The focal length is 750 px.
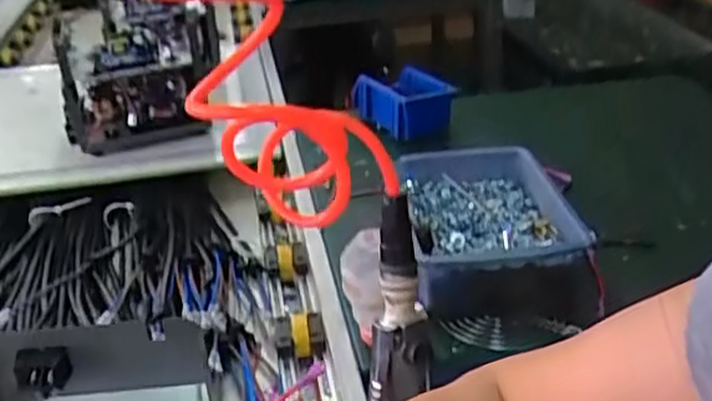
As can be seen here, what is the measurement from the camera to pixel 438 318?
0.748 meters

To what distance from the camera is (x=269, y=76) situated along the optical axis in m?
2.240

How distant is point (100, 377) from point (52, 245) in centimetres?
58.8

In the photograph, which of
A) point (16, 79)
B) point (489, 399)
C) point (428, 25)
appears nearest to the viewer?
point (489, 399)

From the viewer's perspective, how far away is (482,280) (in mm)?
736

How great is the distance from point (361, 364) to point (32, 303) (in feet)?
1.378

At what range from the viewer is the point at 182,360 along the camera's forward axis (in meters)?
0.497

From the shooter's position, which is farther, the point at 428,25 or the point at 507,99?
the point at 428,25

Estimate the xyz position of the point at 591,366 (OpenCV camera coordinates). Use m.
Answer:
(0.116, 0.082, 0.371)

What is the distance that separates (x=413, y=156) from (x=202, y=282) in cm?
29.9

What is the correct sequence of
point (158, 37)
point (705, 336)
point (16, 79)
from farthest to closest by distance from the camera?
point (16, 79) → point (158, 37) → point (705, 336)

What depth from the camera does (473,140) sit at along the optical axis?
3.590 ft

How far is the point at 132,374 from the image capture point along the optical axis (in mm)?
500

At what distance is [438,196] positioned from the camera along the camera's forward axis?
88.5 centimetres

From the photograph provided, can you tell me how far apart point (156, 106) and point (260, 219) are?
0.251m

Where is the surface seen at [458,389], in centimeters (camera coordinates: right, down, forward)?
(5.4, 9.9, 39.5)

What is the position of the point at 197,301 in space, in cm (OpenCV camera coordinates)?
(-18.0, 11.5, 85.4)

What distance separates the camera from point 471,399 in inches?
15.15

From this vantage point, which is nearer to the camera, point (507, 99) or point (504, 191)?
point (504, 191)

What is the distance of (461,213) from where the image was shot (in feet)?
2.828

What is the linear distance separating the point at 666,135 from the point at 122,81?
867 millimetres

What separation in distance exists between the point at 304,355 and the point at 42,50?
1.325 meters

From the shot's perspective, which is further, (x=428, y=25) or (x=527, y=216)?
(x=428, y=25)
